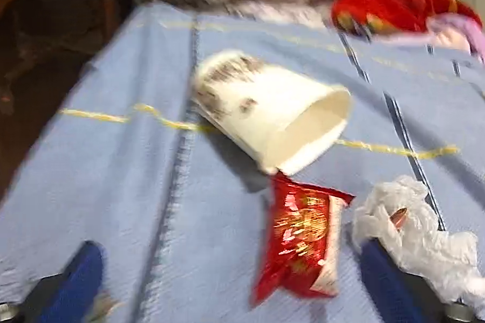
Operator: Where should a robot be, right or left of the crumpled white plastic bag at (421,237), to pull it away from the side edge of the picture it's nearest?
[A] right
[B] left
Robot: [B]
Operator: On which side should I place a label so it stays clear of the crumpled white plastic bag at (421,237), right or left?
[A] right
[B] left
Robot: [B]
